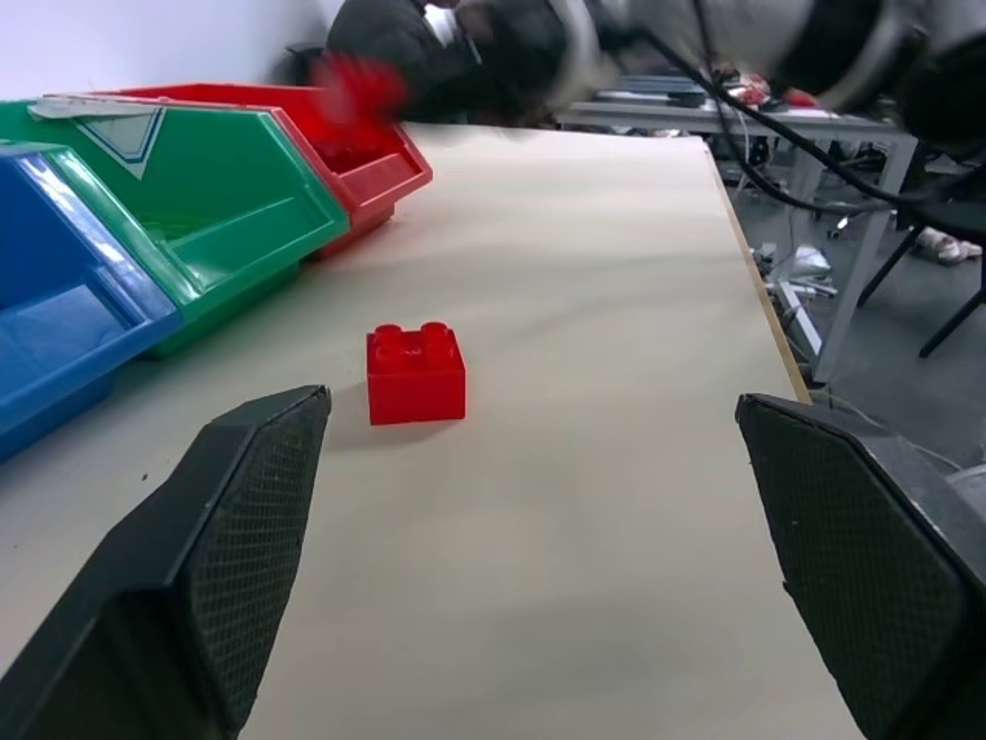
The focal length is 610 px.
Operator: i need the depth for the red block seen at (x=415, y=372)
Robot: 19.7 cm.
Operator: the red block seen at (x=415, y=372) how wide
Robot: 3.2 cm.
